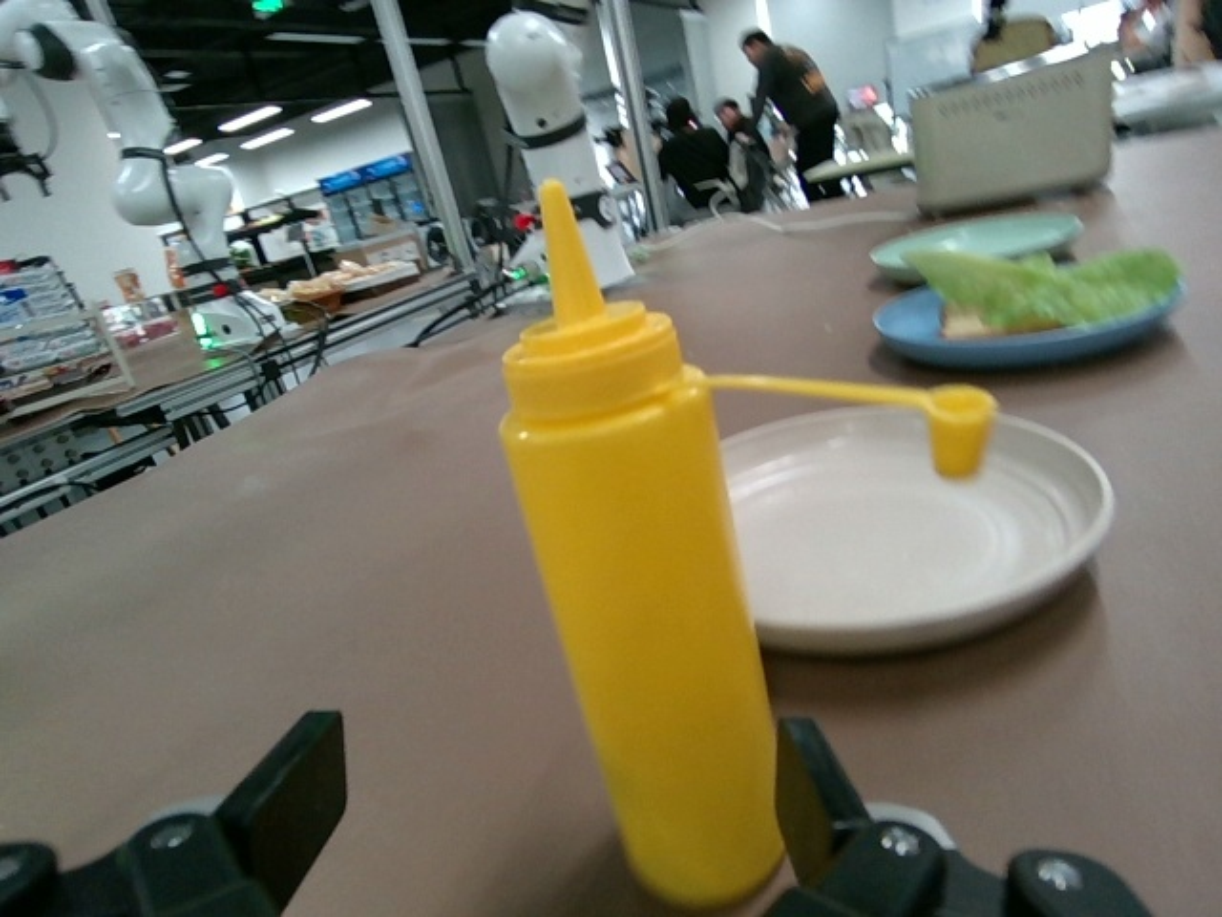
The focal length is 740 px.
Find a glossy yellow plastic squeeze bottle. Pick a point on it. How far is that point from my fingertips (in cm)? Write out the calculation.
Where the fingertips would meet: at (567, 731), depth ~ 16.4 cm
Glossy yellow plastic squeeze bottle: at (608, 430), depth ~ 13.8 cm
Ahead = object depth - fingertip depth = 13.8 - 16.4 = -2.6 cm
Right of the fingertips ~ 0.9 cm
Down from the fingertips ~ -6.6 cm
Distance = sqrt(ahead**2 + right**2 + down**2) = sqrt((-2.6)**2 + 0.9**2 + (-6.6)**2) = 7.2 cm
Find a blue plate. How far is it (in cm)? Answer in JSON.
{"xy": [909, 319], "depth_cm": 58.9}
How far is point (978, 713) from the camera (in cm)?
23.1
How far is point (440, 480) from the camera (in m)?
0.546
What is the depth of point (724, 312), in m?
0.839
